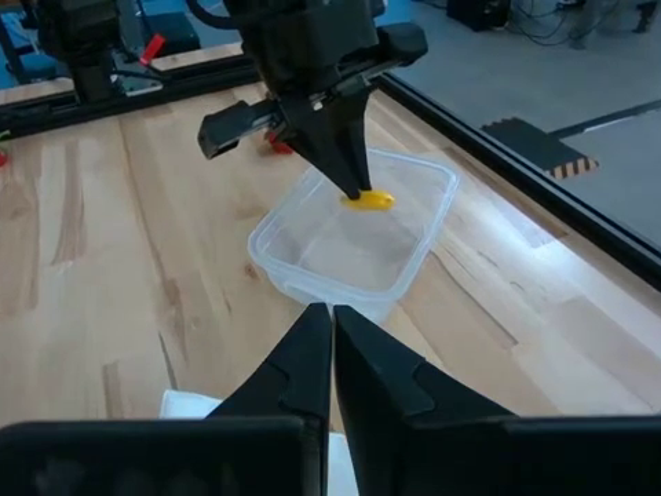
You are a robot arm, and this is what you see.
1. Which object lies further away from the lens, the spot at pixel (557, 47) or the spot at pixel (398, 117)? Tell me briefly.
The more distant is the spot at pixel (557, 47).
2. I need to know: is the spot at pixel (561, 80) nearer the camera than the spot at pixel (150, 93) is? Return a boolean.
False
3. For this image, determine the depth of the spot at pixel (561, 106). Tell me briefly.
Depth: 8.0 feet.
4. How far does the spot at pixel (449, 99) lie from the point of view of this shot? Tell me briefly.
I'd estimate 8.2 feet.
